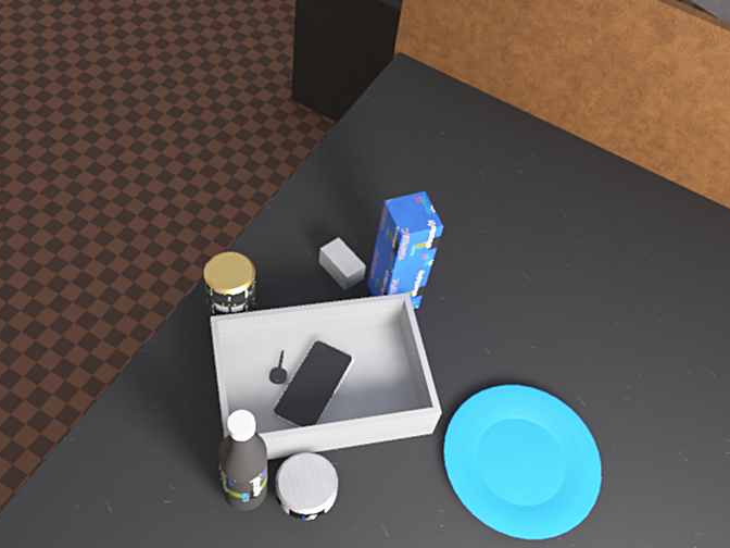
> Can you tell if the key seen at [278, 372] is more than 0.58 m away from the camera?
yes
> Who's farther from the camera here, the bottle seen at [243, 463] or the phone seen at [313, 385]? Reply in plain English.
That would be the phone.
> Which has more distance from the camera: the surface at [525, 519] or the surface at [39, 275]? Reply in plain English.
It's the surface at [39, 275].
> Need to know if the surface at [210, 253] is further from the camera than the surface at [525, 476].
yes
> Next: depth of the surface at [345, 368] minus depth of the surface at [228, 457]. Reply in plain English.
Looks like 0.250 m.
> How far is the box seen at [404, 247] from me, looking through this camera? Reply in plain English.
Depth: 1.135 m.
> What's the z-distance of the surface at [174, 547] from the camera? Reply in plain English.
I'd estimate 1.061 m.
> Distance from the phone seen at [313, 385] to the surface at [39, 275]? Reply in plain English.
Approximately 1.371 m.
